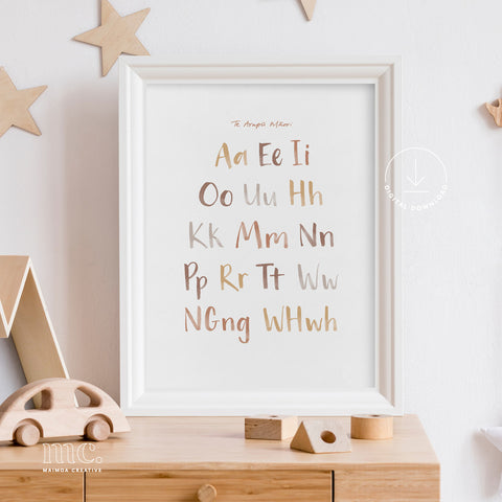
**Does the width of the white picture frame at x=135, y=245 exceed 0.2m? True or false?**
true

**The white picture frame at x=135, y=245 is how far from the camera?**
Maybe 57.2in.

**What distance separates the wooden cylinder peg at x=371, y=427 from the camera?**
I'd estimate 51.4in.

